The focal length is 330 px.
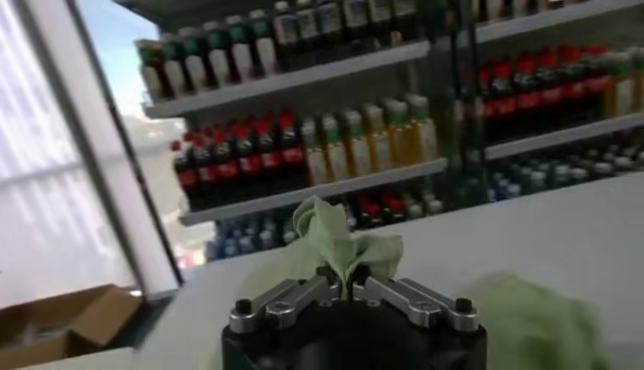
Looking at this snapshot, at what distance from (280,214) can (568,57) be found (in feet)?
3.619

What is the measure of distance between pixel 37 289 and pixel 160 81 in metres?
1.812

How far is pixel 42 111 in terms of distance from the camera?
5.500 feet

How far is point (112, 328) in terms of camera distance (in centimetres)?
168.8

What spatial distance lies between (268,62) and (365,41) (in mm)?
305

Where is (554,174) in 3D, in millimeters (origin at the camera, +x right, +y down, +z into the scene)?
(777, -53, 1098)

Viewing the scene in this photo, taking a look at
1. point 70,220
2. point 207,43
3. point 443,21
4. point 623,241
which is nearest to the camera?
point 623,241

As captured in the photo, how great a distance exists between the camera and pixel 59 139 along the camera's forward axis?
1.720m

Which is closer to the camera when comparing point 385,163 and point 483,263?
point 483,263

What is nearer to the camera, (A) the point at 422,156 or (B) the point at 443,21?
(B) the point at 443,21

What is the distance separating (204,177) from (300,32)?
0.543 metres

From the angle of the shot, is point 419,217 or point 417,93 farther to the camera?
point 417,93

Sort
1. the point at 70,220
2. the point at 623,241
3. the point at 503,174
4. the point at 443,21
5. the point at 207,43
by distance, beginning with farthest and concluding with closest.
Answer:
1. the point at 70,220
2. the point at 503,174
3. the point at 207,43
4. the point at 443,21
5. the point at 623,241

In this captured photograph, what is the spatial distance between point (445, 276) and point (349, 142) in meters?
0.729

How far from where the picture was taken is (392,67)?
1.328 meters

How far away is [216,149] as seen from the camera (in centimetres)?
105.9

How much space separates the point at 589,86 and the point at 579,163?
274 millimetres

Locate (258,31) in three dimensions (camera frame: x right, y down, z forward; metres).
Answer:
(-0.192, -0.476, 0.994)

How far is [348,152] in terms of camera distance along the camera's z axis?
1.089 meters

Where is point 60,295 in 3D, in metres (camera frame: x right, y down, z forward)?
(-1.522, 0.610, 1.917)

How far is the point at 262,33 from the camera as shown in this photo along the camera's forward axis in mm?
997

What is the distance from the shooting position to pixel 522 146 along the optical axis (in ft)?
3.439

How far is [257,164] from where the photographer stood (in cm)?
106.8
